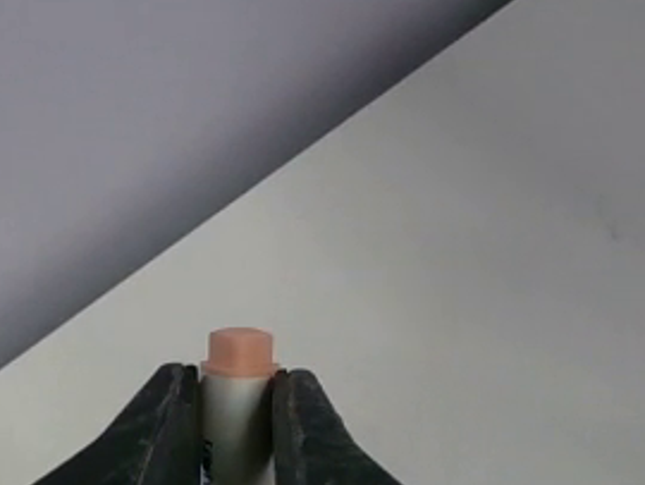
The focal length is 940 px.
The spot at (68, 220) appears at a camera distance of 40.3 cm.
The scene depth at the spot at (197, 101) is 41.3 cm.
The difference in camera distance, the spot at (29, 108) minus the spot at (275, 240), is -8.8 cm.
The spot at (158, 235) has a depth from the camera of 46.0 cm.
